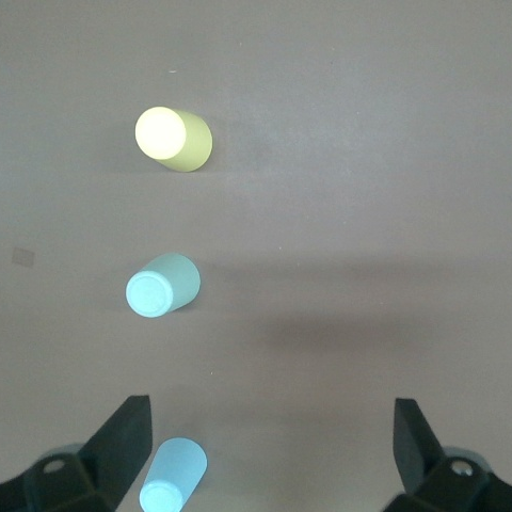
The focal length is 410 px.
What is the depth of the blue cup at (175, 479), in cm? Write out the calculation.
Physical span ≈ 6.7 cm
Edges: (151, 467), (195, 489)
Span in the image = √((195 - 151)² + (489 - 467)²) = 49 px
Depth = focal length · physical span / span in the image = 410 · 6.7 / 49 = 56.1 cm
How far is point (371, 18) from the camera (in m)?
0.503
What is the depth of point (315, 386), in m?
0.580
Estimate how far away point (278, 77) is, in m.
0.517
